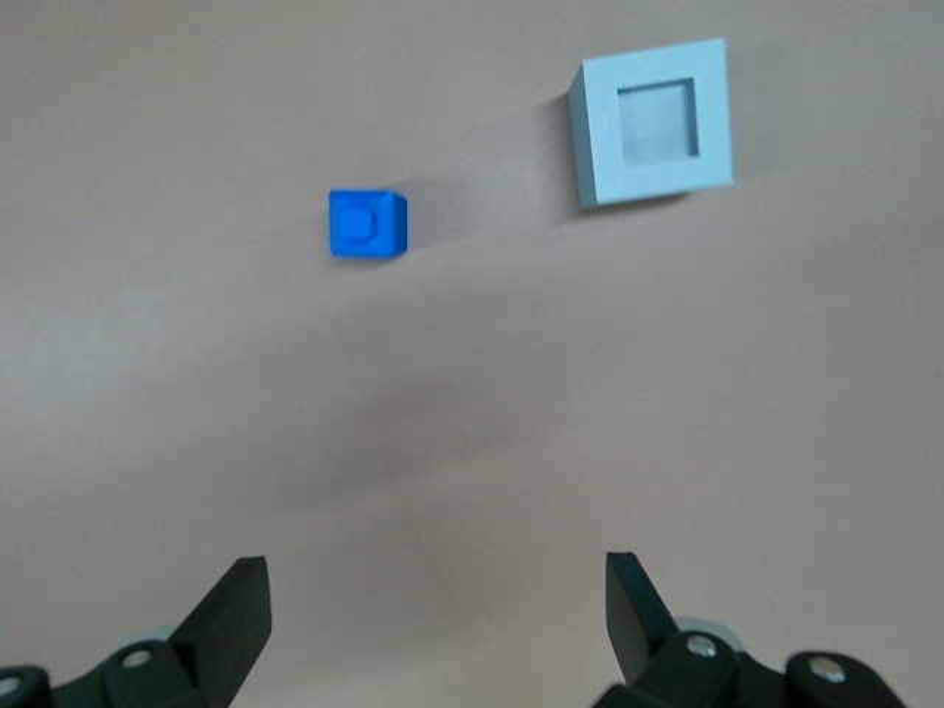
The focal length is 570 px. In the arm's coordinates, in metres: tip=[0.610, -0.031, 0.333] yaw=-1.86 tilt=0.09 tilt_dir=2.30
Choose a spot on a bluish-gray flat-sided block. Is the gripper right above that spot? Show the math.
Bluish-gray flat-sided block: at (651, 118)
Going straight down, the gripper lands at: (487, 337)
Gap right in the picture ~ 0.115 m
Gap up in the picture ~ 0.160 m
Picture right, in the arm's axes = (cos(yaw), sin(yaw)) = (cos(-1.86), sin(-1.86)) = (-0.285, -0.958)
Picture up, in the arm's axes = (-sin(yaw), cos(yaw)) = (0.958, -0.285)
Move = gap right * picture right + gap up * picture up = 0.115 * (-0.285, -0.958) + 0.160 * (0.958, -0.285) = (0.121, -0.156) m
New position = tip + move = (0.610, -0.031) + (0.121, -0.156) = (0.731, -0.187) m
Length of the move = sqrt(0.121**2 + (-0.156)**2) = 0.197 m
Lined up (within 0.02 m)? 0.197 >= 0.02, so no
